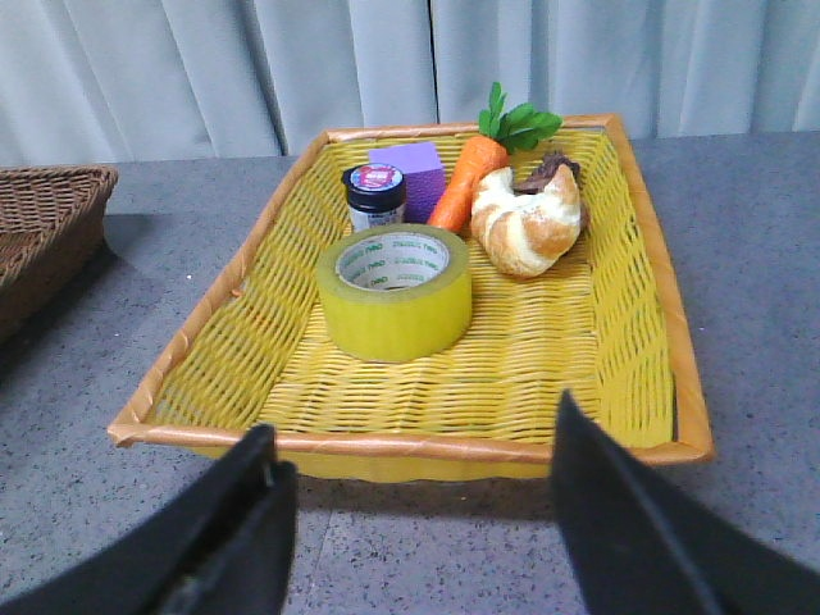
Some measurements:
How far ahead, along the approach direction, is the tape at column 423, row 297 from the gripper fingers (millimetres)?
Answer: approximately 283 millimetres
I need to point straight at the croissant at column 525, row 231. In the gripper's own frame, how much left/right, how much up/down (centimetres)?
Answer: right: 8.4 centimetres, down: 5.2 centimetres
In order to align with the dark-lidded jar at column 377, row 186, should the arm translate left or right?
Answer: left
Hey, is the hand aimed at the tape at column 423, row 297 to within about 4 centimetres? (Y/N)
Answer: N
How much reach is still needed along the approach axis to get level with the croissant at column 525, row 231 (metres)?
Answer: approximately 0.361 metres
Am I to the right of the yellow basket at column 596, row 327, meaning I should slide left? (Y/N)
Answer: N
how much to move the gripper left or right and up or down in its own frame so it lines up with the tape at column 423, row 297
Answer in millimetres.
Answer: right: 6 millimetres, down: 76 millimetres
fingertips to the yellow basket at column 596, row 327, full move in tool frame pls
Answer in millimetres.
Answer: right: 129 millimetres, down: 109 millimetres, forward: 313 millimetres
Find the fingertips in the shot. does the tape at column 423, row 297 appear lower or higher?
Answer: higher
